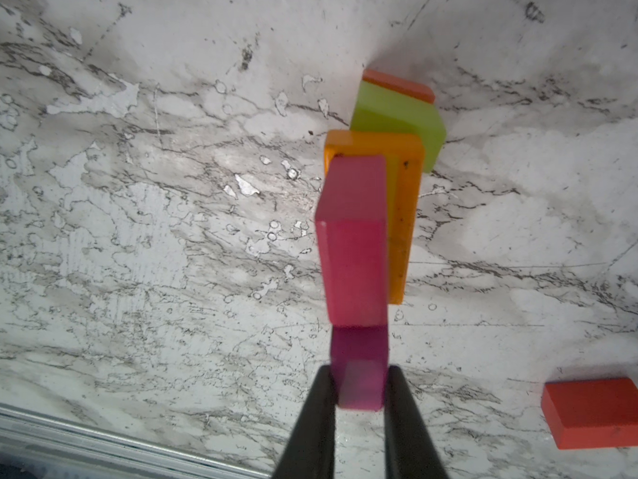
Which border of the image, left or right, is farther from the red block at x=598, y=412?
Left
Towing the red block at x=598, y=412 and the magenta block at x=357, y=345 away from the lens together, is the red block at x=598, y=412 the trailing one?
No
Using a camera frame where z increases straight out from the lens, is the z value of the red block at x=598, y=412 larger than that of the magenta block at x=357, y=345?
Yes
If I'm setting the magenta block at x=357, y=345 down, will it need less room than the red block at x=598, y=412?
Yes
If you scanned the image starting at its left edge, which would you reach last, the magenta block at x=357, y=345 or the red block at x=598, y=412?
The red block
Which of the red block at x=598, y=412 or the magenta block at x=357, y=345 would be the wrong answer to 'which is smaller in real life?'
The red block
